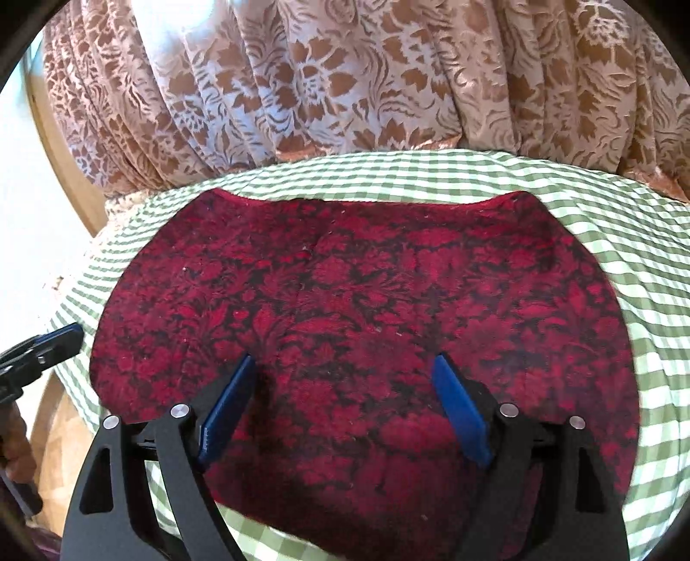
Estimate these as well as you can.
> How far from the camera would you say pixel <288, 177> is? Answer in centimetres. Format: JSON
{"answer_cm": 42}
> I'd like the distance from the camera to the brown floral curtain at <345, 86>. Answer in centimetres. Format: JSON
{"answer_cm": 36}
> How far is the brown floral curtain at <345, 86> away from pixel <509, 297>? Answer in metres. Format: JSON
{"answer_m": 0.43}
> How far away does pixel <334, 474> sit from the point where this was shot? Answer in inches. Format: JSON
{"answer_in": 3}
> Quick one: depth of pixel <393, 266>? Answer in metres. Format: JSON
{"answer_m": 0.14}
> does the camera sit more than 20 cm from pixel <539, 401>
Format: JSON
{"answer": false}
